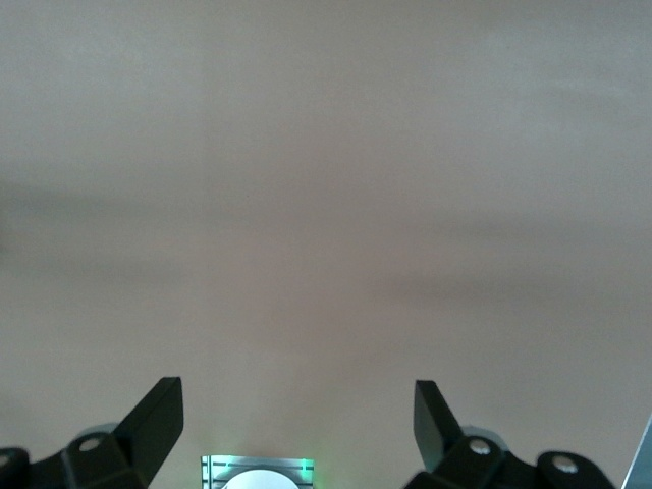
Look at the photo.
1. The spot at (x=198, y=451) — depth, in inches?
26.6
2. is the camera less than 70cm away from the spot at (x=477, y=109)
Yep
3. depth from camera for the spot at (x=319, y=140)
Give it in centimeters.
52.4
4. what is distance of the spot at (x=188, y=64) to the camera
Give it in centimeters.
49.4
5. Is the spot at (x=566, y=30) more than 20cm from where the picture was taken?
Yep
